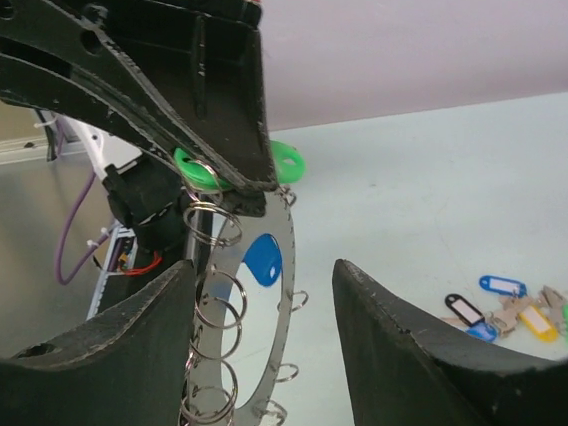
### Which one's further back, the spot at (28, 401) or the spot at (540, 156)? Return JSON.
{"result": "spot at (540, 156)"}

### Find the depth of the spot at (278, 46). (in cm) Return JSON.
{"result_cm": 73.8}

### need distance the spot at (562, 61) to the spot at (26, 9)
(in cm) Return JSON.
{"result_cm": 89.6}

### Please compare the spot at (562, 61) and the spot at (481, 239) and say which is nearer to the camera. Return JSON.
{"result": "spot at (481, 239)"}

